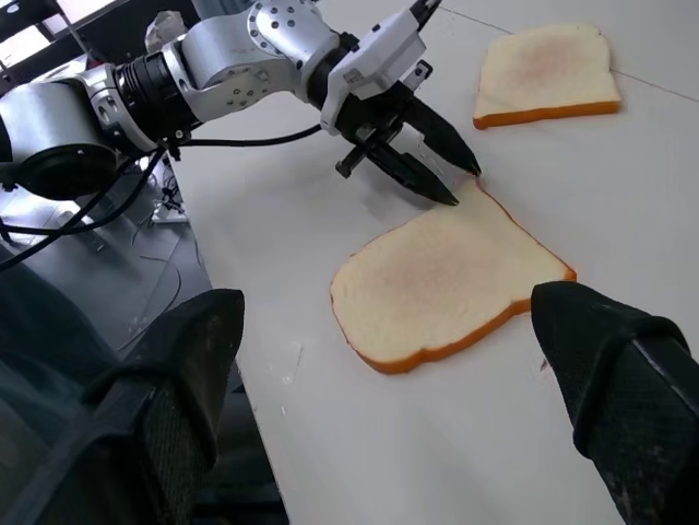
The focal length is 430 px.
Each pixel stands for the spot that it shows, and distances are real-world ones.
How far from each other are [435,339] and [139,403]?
221 mm

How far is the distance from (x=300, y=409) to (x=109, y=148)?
9.40 inches

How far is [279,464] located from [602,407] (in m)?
0.226

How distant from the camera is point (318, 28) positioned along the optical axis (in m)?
0.306

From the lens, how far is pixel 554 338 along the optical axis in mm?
90

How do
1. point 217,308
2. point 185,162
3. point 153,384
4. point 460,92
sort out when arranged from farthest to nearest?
point 185,162, point 460,92, point 217,308, point 153,384

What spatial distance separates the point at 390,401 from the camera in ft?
0.840

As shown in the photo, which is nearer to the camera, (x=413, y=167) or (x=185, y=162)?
(x=413, y=167)

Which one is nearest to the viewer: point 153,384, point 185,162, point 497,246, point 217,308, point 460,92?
point 153,384

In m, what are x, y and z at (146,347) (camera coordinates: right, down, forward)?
(-0.032, 0.014, 0.069)

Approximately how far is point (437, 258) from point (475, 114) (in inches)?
6.04

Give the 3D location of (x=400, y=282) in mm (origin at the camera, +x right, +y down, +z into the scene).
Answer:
(39, 14, 302)

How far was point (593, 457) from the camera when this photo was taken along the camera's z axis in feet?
0.249

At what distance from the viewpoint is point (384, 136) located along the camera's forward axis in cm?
32.6

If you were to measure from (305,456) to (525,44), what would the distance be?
1.379 feet

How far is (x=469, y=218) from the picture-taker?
315 millimetres

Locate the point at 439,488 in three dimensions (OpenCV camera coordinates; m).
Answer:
(0.049, 0.116, 0.220)

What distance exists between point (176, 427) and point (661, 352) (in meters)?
0.074

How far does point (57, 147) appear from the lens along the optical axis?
292 mm

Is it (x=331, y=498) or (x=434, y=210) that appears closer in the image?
(x=331, y=498)

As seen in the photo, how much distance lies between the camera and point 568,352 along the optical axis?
0.084m

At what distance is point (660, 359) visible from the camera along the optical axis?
0.203 ft

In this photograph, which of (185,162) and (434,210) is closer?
(434,210)
